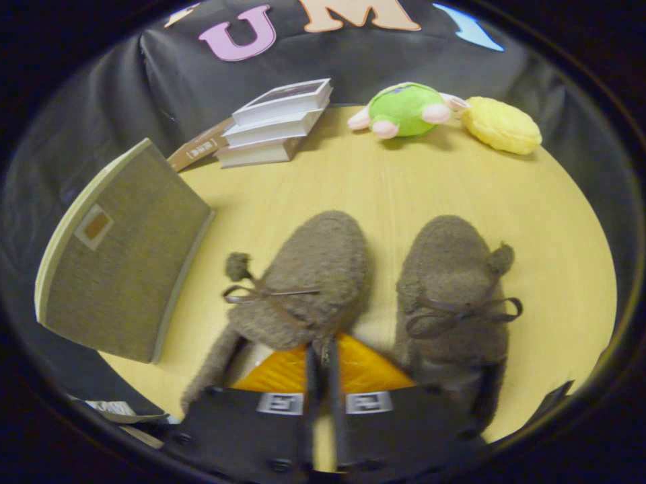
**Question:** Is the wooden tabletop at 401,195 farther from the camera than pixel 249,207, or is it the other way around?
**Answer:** pixel 249,207

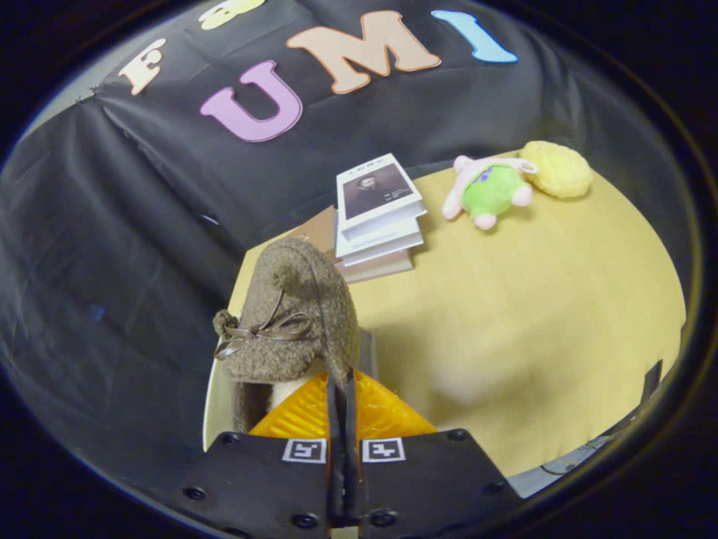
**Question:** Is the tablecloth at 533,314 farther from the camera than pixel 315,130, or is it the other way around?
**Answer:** pixel 315,130

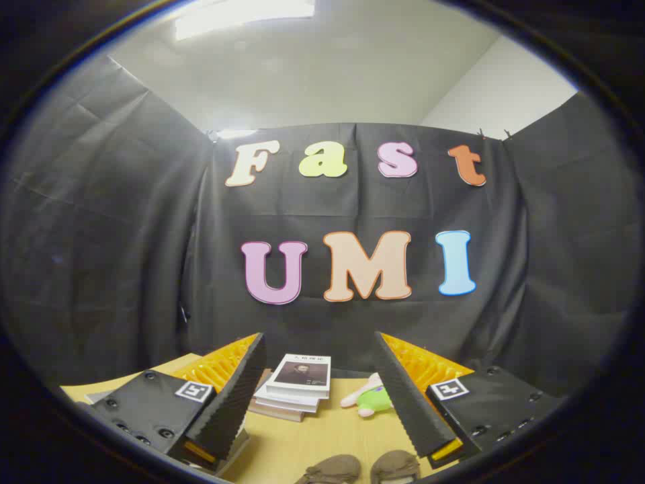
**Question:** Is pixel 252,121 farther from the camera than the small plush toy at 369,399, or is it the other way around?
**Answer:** pixel 252,121

